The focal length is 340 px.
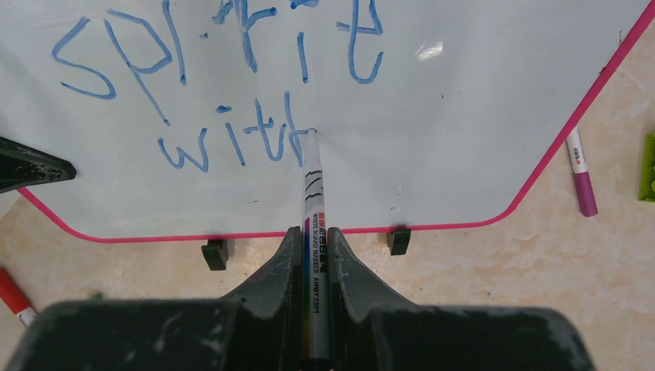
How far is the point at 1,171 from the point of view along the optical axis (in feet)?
0.624

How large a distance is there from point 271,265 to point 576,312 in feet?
1.145

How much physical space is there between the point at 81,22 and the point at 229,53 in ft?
0.195

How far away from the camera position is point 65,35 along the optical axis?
0.458 ft

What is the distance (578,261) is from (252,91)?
33.4 cm

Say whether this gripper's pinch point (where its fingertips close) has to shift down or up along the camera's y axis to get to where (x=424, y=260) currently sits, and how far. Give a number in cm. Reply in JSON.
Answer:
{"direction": "down", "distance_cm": 4.6}

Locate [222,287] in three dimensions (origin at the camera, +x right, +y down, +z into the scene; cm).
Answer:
(-9.4, 8.9, 29.7)

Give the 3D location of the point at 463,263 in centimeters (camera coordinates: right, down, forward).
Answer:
(12.4, 7.0, 30.7)

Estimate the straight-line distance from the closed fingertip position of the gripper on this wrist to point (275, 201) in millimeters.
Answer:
93

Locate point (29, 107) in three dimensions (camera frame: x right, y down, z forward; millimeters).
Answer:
(-151, -41, 168)

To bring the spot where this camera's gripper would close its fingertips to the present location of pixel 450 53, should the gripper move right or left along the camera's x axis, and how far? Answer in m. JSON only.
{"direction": "right", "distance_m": 0.060}

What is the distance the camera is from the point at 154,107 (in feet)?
0.560

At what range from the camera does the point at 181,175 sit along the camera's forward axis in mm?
211

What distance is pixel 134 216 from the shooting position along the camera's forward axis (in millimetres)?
243

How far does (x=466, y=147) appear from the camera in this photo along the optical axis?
199mm

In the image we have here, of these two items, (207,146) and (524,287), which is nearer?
(207,146)

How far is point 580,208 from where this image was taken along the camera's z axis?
306mm

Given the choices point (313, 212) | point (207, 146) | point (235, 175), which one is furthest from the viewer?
point (235, 175)

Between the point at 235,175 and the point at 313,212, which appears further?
the point at 235,175

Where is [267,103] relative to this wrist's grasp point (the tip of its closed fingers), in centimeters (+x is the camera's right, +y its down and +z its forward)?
(-2.7, -6.4, 2.2)

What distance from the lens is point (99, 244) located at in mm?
288

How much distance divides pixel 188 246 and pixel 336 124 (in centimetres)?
18.9

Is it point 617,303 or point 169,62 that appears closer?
point 169,62

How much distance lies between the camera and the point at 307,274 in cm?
9.8

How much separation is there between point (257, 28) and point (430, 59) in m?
0.079

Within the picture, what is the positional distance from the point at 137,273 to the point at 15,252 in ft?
0.339

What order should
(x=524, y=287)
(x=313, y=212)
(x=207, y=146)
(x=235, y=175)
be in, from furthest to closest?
(x=524, y=287) → (x=235, y=175) → (x=207, y=146) → (x=313, y=212)
